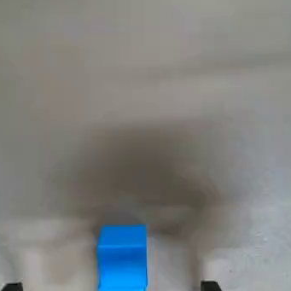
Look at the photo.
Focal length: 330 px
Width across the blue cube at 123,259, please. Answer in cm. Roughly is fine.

2

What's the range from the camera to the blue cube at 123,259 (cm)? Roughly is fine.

13

